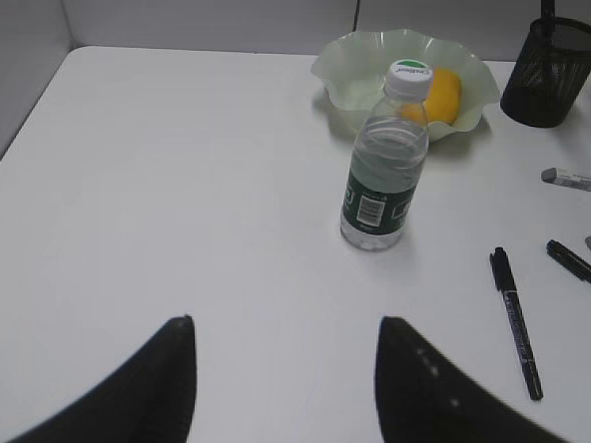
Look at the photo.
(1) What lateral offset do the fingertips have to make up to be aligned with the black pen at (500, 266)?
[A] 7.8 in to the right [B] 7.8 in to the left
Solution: A
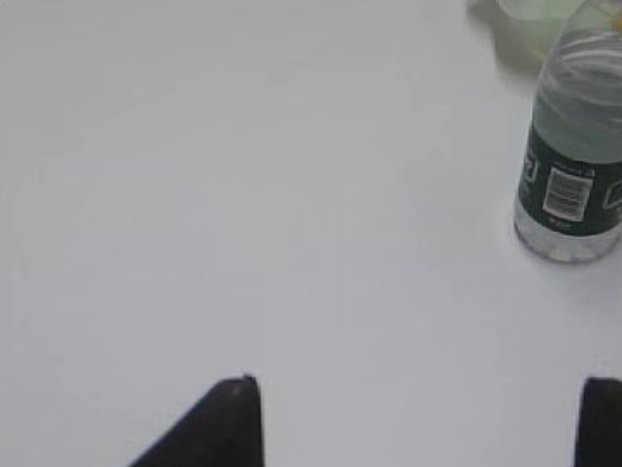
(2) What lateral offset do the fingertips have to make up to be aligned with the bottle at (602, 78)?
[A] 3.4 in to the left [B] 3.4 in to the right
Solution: B
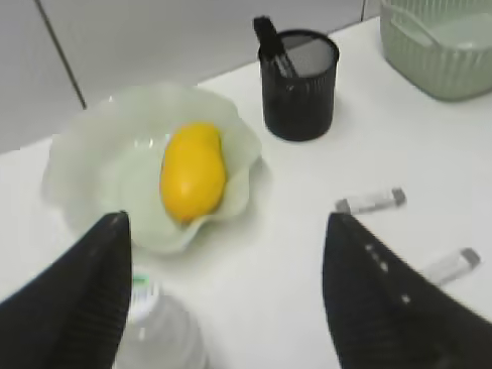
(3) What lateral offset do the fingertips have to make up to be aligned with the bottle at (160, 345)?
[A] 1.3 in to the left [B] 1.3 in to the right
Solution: A
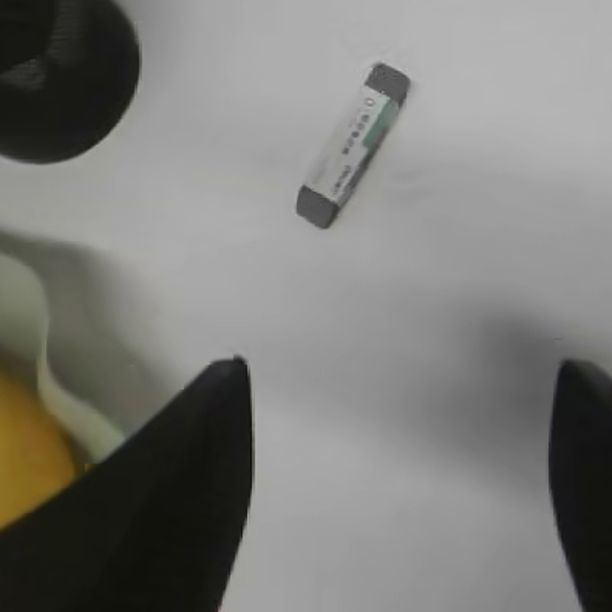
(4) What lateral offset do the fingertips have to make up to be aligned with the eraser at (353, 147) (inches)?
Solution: 0.6 in to the left
